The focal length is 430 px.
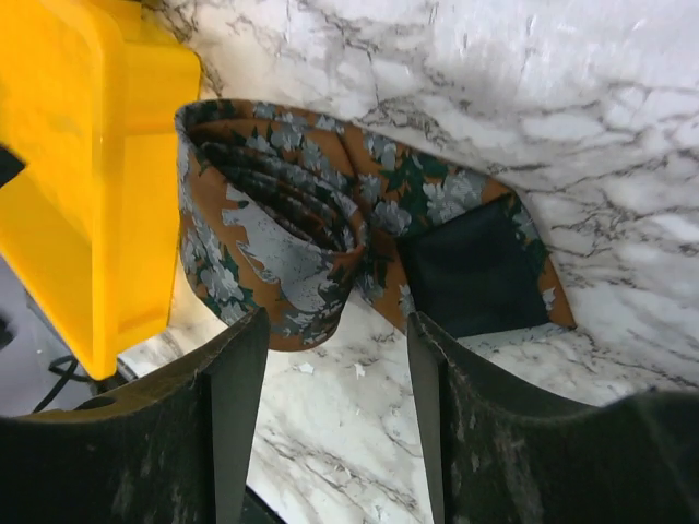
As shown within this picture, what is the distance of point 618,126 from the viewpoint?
0.13m

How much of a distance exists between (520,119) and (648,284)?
0.225 feet

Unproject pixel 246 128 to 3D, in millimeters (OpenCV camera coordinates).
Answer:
(-49, -63, 197)

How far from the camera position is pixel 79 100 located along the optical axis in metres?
0.34

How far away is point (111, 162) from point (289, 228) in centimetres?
10.7

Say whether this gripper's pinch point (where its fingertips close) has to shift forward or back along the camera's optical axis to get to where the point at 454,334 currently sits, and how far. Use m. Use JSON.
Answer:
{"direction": "forward", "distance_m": 0.027}

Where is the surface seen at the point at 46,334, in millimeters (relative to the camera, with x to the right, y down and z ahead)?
(-436, 99, 601)

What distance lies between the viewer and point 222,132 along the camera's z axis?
7.63 inches

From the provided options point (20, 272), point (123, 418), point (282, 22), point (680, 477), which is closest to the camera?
point (680, 477)

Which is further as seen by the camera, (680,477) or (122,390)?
(122,390)

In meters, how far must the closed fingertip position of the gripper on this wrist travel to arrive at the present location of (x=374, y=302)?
0.05

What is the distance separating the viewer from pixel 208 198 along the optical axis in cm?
16.6

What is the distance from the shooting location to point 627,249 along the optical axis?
0.14m

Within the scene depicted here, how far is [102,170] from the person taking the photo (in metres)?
0.21

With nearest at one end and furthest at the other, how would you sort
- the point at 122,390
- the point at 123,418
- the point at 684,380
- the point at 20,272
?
the point at 123,418, the point at 122,390, the point at 684,380, the point at 20,272

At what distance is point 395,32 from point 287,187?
0.251ft

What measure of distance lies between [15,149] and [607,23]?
0.55 metres

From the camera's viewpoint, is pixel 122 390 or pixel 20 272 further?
pixel 20 272

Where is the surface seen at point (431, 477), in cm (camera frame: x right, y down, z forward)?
(1.9, 5.1, 10.2)

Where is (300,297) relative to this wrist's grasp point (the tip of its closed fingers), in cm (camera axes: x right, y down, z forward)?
(-1.4, -0.7, 1.6)

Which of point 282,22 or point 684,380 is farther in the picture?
point 282,22

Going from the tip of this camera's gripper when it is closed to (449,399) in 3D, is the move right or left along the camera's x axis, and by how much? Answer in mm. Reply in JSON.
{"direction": "right", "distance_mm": 24}

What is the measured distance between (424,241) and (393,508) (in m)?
0.16

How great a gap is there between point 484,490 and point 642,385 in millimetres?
115

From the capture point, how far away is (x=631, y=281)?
5.48 inches

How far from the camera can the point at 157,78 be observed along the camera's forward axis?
8.52 inches

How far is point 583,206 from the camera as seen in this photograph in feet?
0.47
